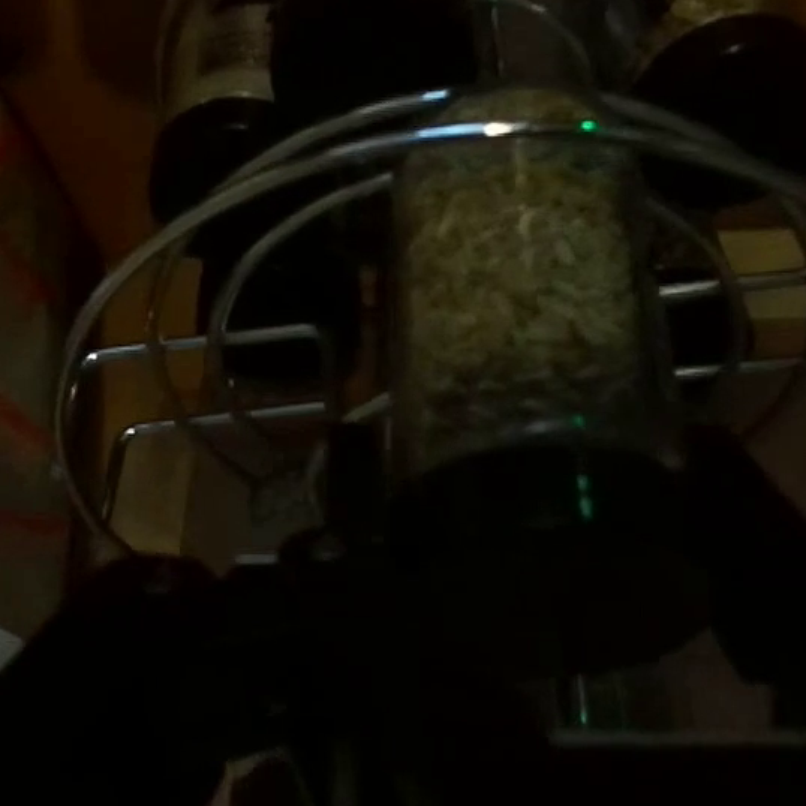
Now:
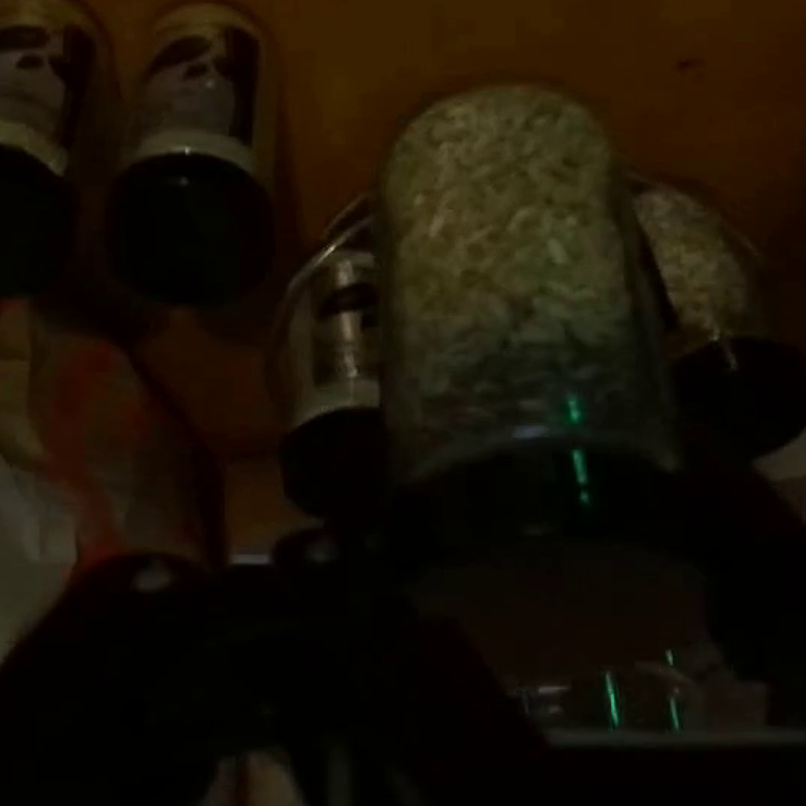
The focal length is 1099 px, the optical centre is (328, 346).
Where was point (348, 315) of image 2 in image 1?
[253, 7]
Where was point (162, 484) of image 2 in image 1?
[14, 229]
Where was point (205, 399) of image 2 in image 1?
[92, 168]
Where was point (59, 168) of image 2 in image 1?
out of view
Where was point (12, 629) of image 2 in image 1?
out of view
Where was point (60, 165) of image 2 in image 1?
out of view
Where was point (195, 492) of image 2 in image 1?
[65, 268]
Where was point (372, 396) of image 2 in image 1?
[273, 87]
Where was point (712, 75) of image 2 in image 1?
out of view
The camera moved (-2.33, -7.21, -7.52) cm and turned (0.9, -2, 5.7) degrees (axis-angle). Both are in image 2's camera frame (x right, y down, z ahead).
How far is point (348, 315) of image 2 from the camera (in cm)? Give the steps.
Match in image 1: (253, 7)
Lens distortion: small
Without the rotation = (253, 7) rotated by (-0.9, 2, -5.7) degrees = (259, 34)
Disparity in y = 34 - 315 = -281 px
Pixels from centre = 34 - 346 = -312 px
Depth = (focal length * move down - pixels from centre * move ahead) / disparity = (1099 * (-7.21) - (-312) * (-7.52)) / (-281) = (-7923.79 - 2346.24) / (-281) = -10270.03 / (-281) = 36.5 cm
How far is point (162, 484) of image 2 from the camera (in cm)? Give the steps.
Match in image 1: (14, 229)
Lens distortion: small
Without the rotation = (14, 229) rotated by (-0.9, 2, -5.7) degrees = (46, 277)
Disparity in y = 277 - 484 = -207 px
Pixels from centre = 277 - 346 = -69 px
Depth = (focal length * move down - pixels from centre * move ahead) / disparity = (1099 * (-7.21) - (-69) * (-7.52)) / (-207) = (-7923.79 - 518.88) / (-207) = -8442.67 / (-207) = 40.8 cm
